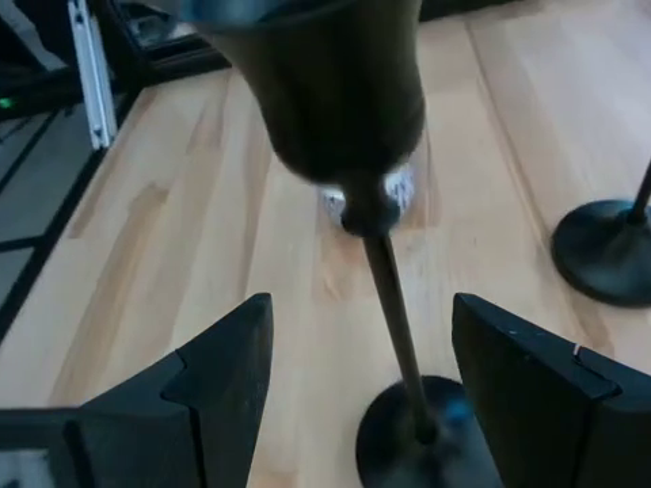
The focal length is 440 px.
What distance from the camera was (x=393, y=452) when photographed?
192 millimetres

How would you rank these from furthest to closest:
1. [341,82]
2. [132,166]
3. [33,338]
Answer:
1. [132,166]
2. [33,338]
3. [341,82]

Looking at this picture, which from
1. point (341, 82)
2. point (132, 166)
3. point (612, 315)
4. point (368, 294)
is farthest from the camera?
point (132, 166)

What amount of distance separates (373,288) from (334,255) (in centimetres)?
3.8

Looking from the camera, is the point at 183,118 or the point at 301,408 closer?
the point at 301,408

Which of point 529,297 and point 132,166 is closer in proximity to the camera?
point 529,297

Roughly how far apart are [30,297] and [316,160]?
36.4 cm

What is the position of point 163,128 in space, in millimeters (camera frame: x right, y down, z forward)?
(-167, -120, 456)

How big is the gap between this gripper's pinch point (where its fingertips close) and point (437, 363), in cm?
13.4

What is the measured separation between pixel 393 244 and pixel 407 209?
0.101 feet

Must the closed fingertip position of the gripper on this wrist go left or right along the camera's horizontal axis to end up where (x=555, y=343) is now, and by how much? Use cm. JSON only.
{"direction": "right", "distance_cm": 2.8}

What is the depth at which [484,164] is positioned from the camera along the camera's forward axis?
30.7 centimetres

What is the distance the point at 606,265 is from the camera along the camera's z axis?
224 millimetres

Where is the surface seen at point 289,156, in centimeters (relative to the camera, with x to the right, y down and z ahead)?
(-0.5, -1.2, 6.3)

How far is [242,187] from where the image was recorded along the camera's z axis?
360 mm

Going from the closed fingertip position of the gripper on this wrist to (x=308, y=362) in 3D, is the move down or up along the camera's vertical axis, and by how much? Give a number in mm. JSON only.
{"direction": "down", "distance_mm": 48}

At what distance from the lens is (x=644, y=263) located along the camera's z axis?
8.53 inches

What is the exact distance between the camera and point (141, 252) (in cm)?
34.0

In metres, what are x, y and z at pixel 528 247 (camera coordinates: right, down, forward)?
(0.118, 0.002, 0.256)

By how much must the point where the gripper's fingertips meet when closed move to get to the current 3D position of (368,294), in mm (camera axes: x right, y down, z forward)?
(14, 12, 155)

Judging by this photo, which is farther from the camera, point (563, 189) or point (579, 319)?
point (563, 189)

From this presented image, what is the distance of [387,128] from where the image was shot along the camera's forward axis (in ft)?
0.191

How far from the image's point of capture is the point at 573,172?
0.927 feet

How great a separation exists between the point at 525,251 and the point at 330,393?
0.138 metres

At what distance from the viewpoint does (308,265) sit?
291 millimetres

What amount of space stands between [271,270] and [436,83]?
0.731 ft

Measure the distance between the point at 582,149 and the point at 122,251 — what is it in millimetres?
343
